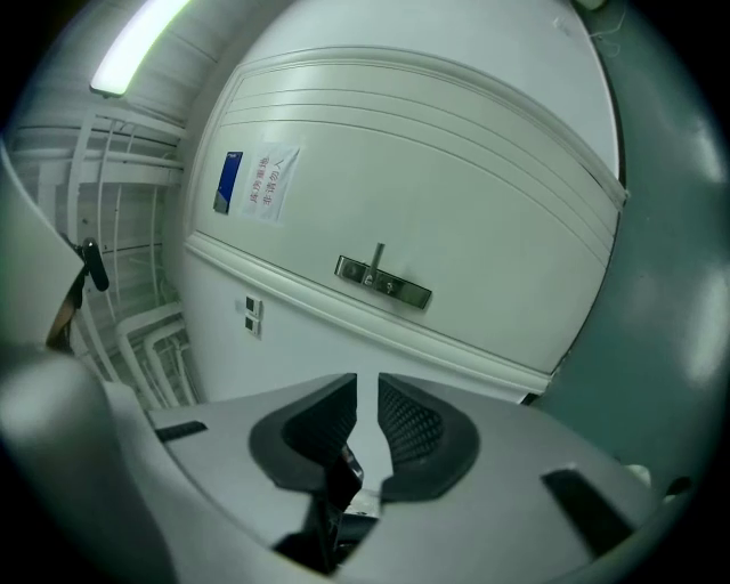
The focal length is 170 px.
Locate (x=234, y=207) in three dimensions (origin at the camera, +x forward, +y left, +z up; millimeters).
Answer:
(600, 575, 365)

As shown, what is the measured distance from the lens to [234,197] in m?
0.588

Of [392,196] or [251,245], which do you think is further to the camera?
[251,245]

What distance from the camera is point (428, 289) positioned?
0.555m

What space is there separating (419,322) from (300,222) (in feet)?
1.810

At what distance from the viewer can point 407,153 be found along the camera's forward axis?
450 mm

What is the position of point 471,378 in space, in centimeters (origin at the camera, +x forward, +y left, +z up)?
(60.6, -43.7, -36.4)

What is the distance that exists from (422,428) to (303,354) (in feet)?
2.489

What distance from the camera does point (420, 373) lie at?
2.097 ft

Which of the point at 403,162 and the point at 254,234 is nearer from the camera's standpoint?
the point at 403,162

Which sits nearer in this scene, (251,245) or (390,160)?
(390,160)

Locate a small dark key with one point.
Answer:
[343, 478]

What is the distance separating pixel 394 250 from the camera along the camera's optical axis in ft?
1.777

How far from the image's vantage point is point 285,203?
22.03 inches

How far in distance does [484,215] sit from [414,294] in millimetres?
347

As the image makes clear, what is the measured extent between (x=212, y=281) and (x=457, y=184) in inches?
46.04

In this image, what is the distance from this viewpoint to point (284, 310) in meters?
0.680

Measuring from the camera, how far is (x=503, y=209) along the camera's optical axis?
43.9 centimetres
